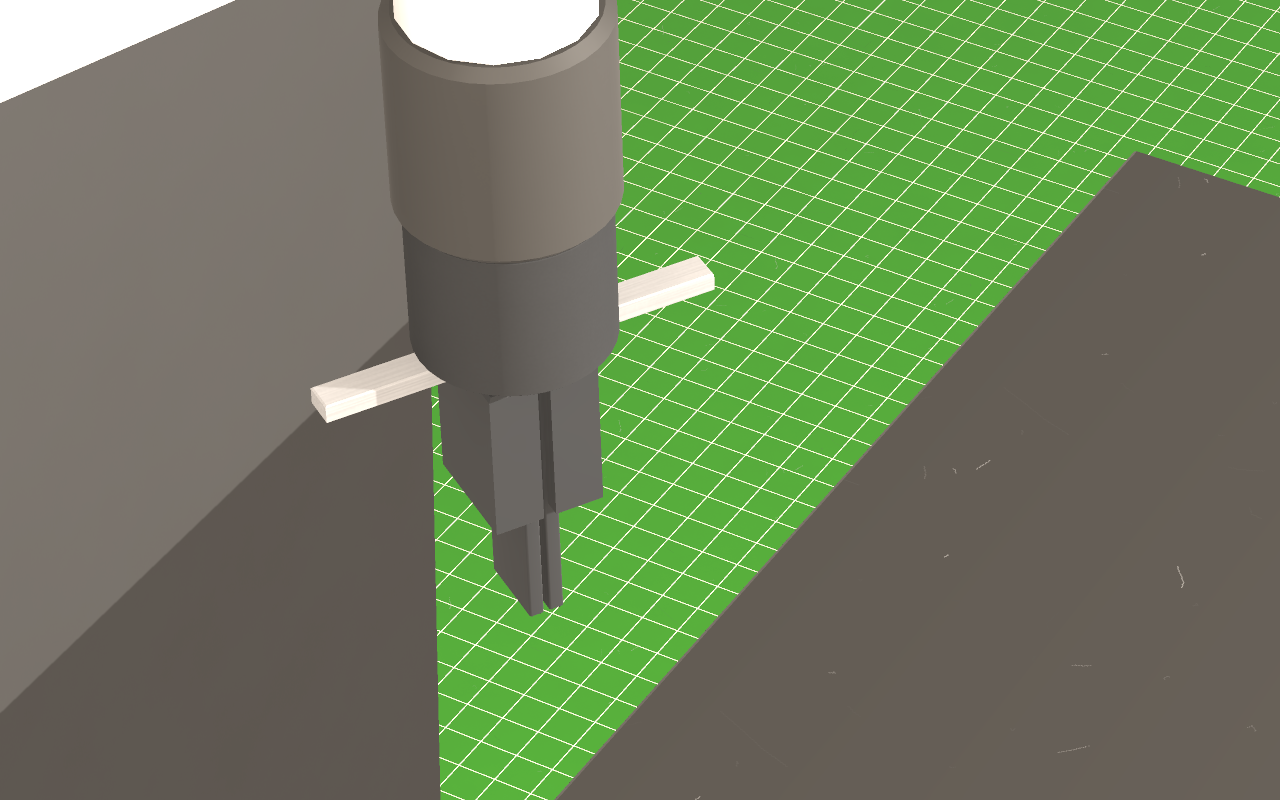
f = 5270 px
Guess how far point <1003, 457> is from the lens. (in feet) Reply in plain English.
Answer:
That's 6.0 feet.
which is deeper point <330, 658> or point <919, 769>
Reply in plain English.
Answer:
Point <330, 658>, I'd say.
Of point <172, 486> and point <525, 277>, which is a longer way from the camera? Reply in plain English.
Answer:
Point <172, 486> is deeper.
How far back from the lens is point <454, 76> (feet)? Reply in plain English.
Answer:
4.4 feet, roughly.
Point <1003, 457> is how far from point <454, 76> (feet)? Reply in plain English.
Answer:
1.7 feet
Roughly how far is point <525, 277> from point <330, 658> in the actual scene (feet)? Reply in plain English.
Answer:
Roughly 2.9 feet.
